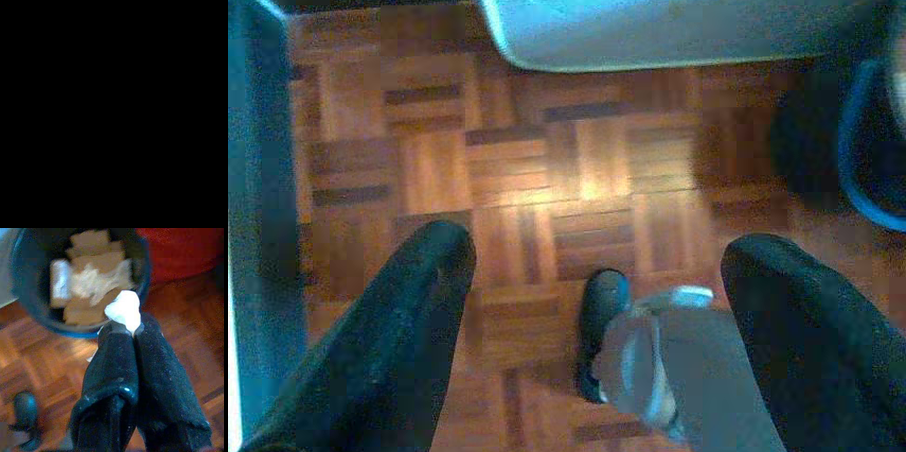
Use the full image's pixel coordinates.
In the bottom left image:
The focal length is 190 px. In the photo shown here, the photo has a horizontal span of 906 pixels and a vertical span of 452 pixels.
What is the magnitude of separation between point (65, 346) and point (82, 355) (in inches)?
2.68

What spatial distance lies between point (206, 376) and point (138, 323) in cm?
69.3

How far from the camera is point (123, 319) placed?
0.255 ft

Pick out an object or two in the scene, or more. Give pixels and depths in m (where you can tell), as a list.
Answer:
- dark bin (29,310)
- small white wad (124,310): 0.078 m
- parquet floor (19,363): 0.661 m

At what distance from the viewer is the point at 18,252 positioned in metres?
0.415

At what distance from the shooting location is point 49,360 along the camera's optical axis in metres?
0.659

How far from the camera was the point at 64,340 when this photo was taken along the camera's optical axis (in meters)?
0.661

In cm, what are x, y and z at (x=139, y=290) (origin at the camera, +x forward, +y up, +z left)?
(40.1, 10.7, -6.0)

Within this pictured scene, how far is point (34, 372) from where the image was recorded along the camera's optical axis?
0.658 m

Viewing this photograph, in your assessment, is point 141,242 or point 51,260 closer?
point 141,242

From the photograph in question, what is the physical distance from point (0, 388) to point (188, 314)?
0.722m

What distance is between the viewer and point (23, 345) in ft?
2.175

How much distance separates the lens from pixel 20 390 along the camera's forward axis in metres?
0.655

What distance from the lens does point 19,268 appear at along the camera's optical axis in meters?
0.419

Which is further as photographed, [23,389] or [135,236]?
[23,389]

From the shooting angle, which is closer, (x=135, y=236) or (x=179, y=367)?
(x=179, y=367)

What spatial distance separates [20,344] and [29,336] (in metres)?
0.041

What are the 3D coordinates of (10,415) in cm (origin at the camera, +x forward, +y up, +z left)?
(64.8, -24.8, 33.3)
